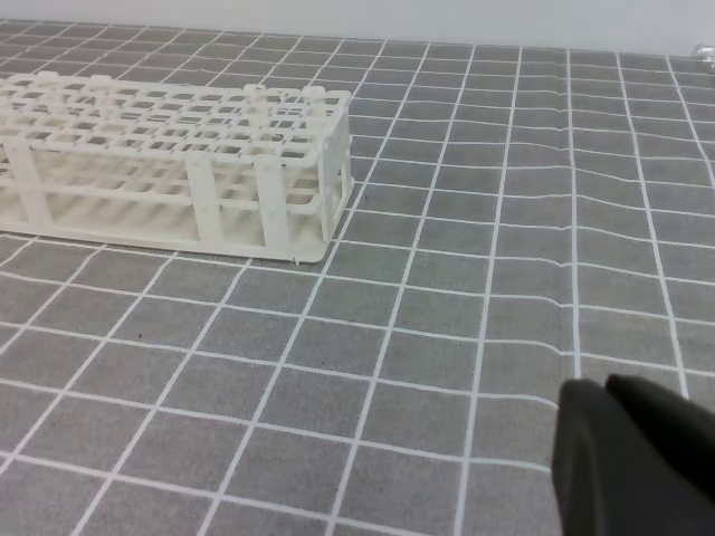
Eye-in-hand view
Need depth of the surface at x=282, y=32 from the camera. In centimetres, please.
Approx. 77.7 centimetres.

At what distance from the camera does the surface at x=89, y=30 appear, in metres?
Approx. 0.796 metres.

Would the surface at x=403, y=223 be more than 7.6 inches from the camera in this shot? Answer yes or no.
Yes.

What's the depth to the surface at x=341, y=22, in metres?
Approx. 0.757 metres.

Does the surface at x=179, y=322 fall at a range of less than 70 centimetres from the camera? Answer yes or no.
Yes.

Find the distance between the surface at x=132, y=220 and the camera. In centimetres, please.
Approx. 43.4 centimetres.

